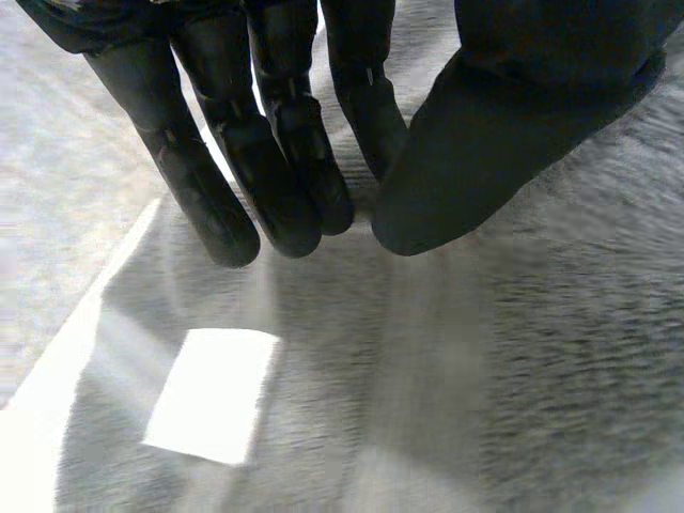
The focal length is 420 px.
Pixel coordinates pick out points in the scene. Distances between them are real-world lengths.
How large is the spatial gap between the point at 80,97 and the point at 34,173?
0.109 metres

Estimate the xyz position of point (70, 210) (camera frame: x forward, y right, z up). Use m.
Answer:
(0.504, -0.331, 0.061)

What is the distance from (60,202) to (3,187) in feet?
0.177

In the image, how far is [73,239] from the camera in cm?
50.6

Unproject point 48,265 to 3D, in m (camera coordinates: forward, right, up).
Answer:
(0.491, -0.347, -0.006)

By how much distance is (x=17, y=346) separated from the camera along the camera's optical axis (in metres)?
0.473

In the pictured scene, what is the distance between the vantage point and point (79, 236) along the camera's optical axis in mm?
511

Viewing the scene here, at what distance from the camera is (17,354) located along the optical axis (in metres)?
0.473

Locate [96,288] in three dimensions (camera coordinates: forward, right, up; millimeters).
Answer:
(510, -301, -34)

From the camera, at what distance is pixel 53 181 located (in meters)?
0.492

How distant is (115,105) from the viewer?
0.534m

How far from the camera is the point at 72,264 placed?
0.506 m

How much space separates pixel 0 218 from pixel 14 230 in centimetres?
1.7

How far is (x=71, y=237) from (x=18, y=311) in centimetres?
9.9

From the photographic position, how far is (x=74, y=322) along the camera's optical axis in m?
0.487

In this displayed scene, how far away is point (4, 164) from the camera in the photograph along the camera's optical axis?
0.461 m
